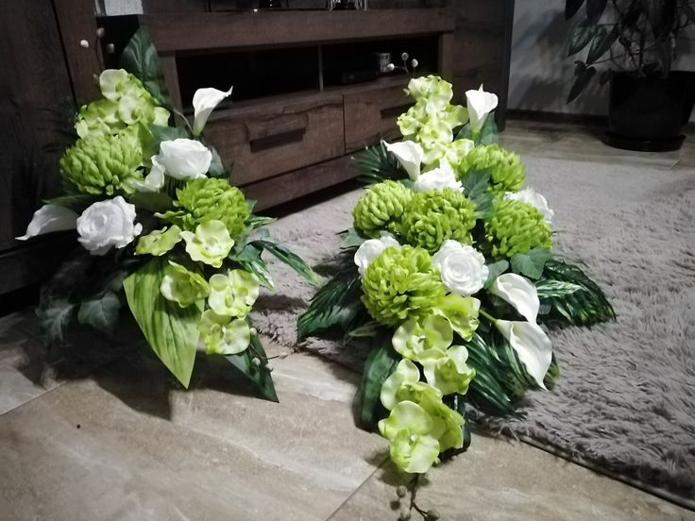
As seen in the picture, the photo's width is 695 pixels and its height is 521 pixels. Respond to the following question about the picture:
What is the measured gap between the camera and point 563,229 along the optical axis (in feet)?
4.43

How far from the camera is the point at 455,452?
68 centimetres

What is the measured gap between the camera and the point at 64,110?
3.14ft

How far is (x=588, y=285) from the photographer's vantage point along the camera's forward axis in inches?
36.4

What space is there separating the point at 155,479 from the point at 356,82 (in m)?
1.41

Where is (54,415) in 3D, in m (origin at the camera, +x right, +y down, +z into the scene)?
(-0.40, 0.21, 0.79)

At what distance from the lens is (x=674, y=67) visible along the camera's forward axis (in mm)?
2396

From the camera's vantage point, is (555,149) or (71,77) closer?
(71,77)

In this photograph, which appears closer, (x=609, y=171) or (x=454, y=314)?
(x=454, y=314)

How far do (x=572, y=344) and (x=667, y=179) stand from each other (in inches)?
45.1

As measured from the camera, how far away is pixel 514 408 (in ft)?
2.40

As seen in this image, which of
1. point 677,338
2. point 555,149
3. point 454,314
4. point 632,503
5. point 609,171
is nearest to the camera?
point 632,503

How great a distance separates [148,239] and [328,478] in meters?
0.39

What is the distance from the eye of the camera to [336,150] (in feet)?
5.39

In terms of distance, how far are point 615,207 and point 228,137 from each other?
100 centimetres

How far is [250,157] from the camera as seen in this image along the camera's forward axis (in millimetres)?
1403

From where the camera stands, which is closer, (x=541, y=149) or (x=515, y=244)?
(x=515, y=244)

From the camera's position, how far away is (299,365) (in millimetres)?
881

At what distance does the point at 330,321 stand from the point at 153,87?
0.46m

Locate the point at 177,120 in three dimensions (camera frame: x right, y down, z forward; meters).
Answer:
(-0.35, -0.29, 1.18)

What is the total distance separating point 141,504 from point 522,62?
2.71m

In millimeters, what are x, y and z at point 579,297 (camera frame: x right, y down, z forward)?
(368, 59, 912)

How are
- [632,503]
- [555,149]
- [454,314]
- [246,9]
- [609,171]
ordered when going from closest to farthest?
[632,503]
[454,314]
[246,9]
[609,171]
[555,149]
